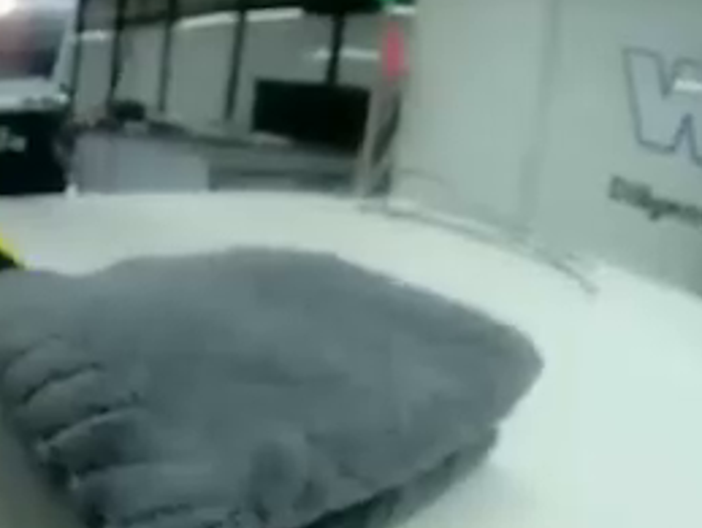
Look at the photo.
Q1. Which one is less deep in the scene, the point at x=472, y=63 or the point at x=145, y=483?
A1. The point at x=145, y=483.

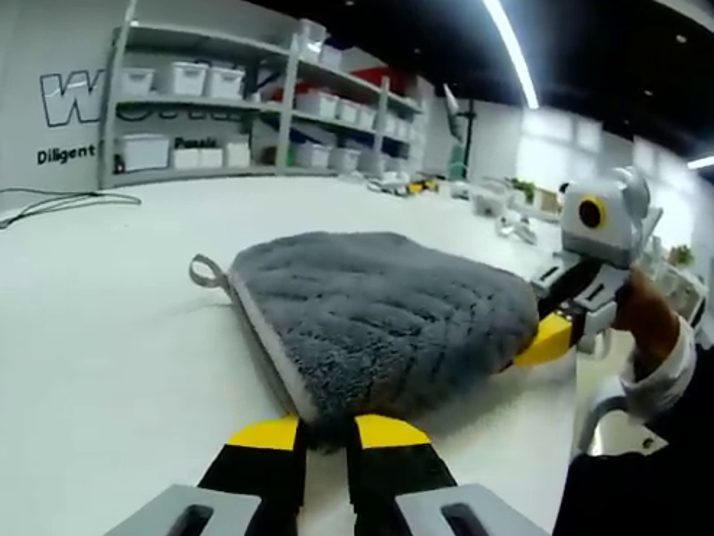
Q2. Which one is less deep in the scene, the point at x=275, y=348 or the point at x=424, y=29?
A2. The point at x=275, y=348.

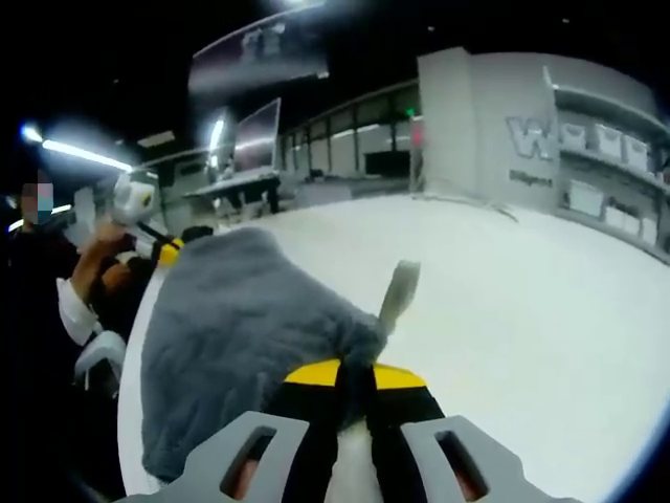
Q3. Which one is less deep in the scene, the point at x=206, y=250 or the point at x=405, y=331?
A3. The point at x=405, y=331.

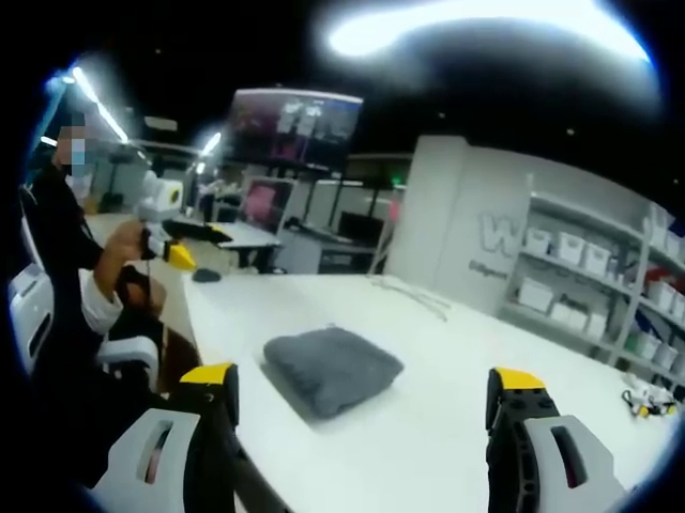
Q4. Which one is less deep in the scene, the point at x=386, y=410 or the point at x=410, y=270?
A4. The point at x=386, y=410.

